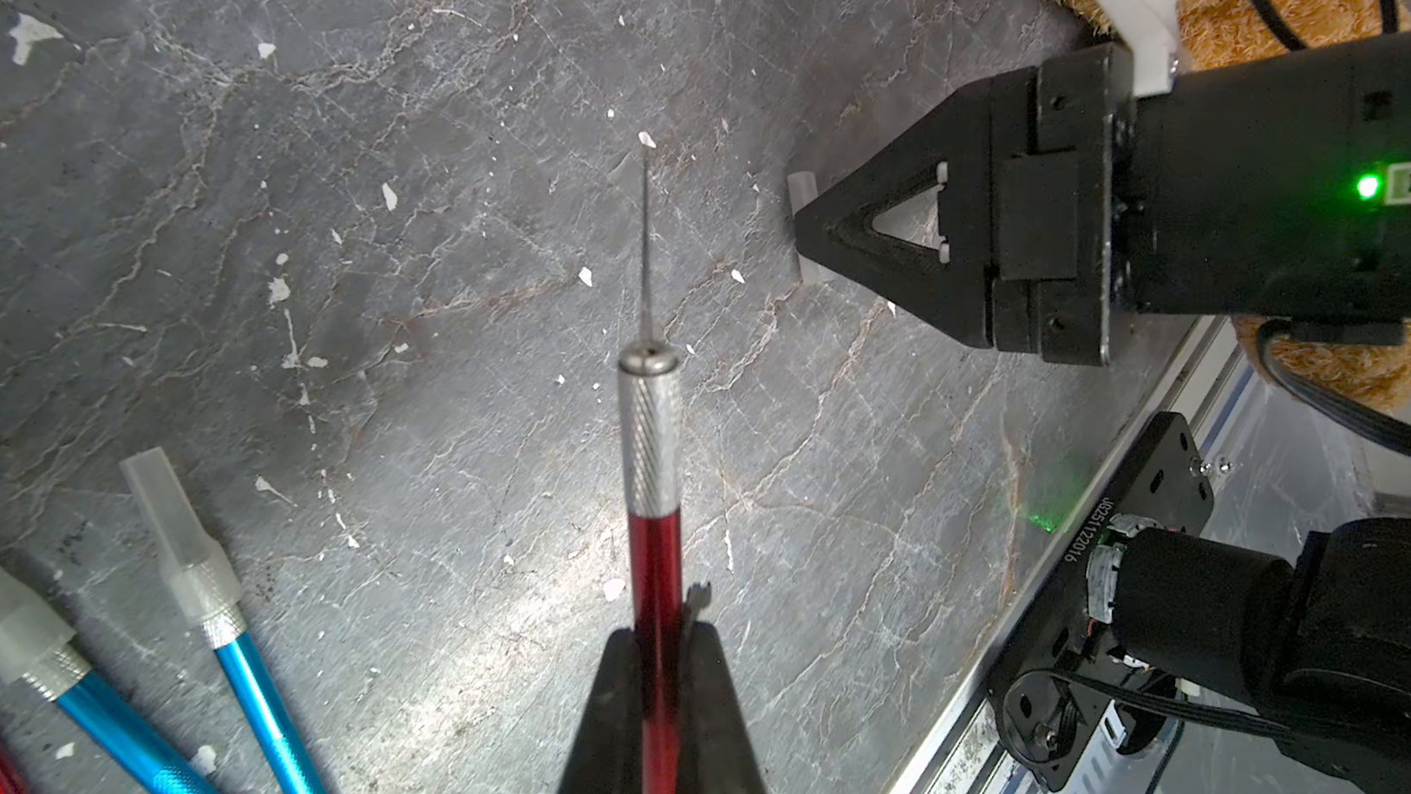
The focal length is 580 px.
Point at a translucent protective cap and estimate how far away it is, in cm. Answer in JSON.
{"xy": [199, 573], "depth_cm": 13.7}
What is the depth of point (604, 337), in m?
0.19
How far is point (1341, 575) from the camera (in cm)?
21.8
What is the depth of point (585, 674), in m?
0.19
